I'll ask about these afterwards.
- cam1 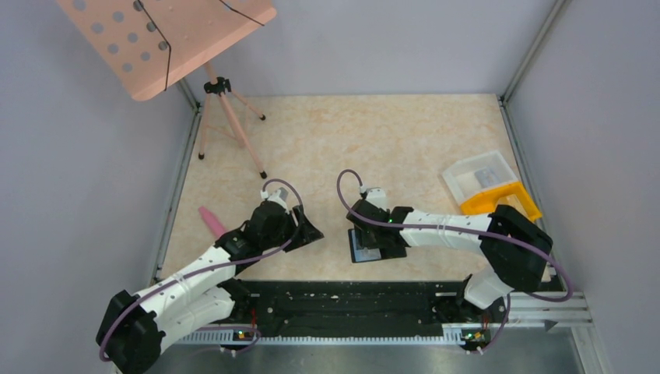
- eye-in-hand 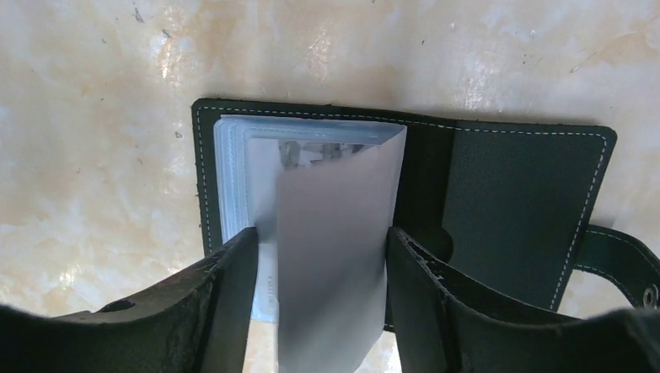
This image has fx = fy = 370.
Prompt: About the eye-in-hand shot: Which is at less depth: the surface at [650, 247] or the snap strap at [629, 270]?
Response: The snap strap at [629, 270].

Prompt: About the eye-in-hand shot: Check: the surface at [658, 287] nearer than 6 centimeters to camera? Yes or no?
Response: No.

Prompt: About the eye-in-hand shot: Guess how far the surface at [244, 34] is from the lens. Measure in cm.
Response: 13.4 centimeters.

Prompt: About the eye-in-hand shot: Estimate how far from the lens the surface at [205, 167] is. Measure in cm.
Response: 14.9 centimeters.

